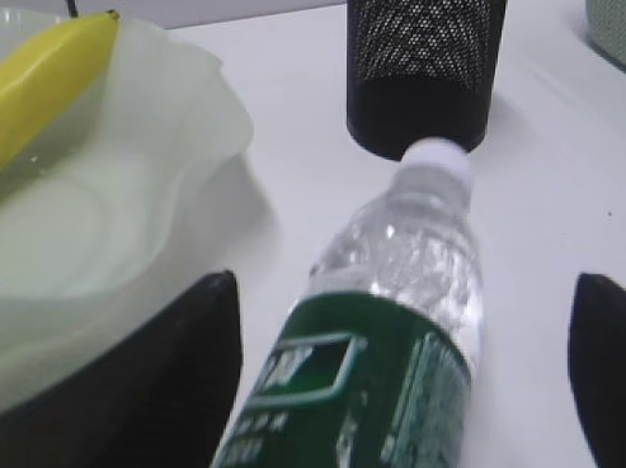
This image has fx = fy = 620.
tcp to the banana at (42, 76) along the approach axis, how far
Roughly 0.171 metres.
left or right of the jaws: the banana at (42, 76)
It's left for the banana at (42, 76).
